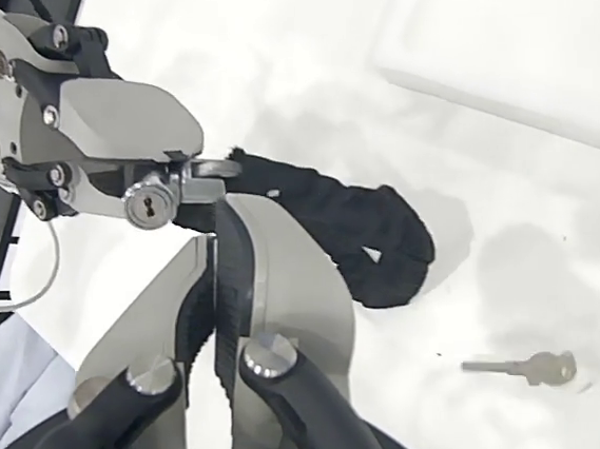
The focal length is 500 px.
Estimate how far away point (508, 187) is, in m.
0.335
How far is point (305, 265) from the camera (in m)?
0.103
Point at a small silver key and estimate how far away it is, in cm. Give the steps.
Pixel: (523, 367)
Opposite edges: (461, 368), (577, 368)
Size in pixels = 577 - 461 = 116 px
True size ≈ 7.0 cm
Depth = focal length · true size / size in pixels = 500 · 7.0 / 116 = 30.2 cm
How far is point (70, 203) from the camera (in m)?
0.222
